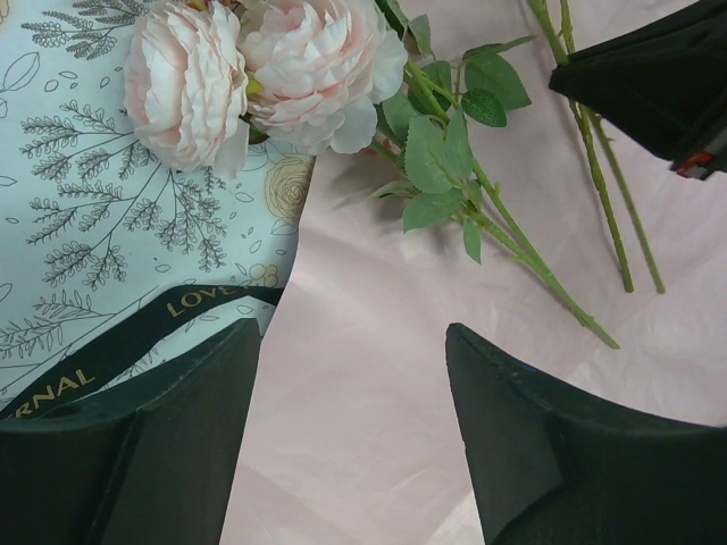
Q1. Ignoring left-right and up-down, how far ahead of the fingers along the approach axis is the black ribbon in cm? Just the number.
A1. 1.8

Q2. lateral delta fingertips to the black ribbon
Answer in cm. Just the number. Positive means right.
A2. -13.3

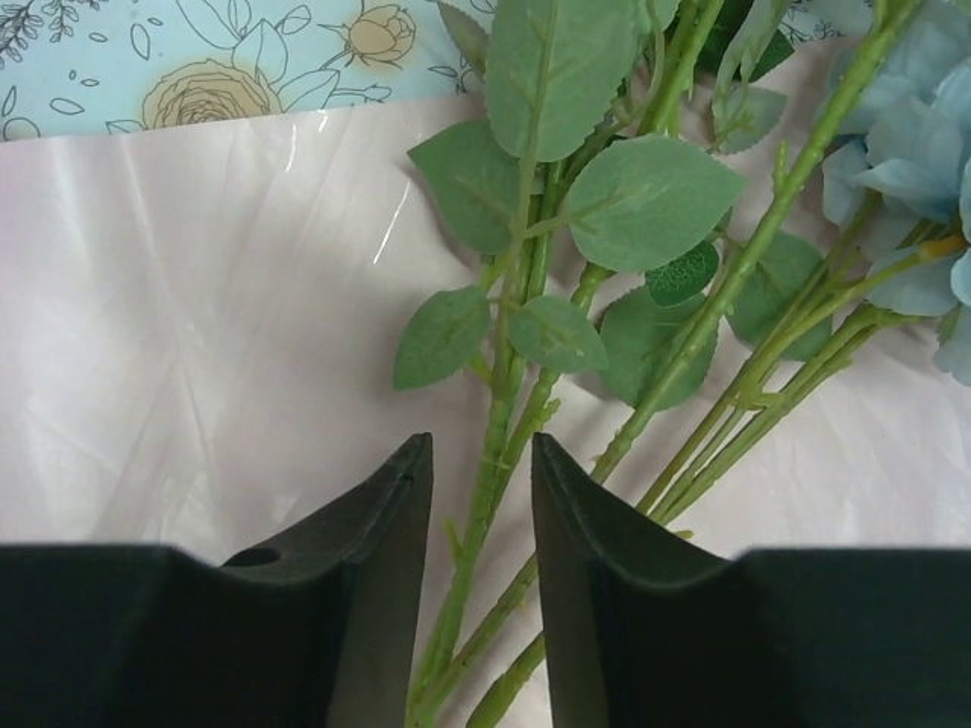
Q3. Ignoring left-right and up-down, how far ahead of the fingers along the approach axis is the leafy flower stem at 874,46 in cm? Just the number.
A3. 8.6

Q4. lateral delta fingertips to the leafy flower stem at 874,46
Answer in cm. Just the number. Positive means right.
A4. 10.5

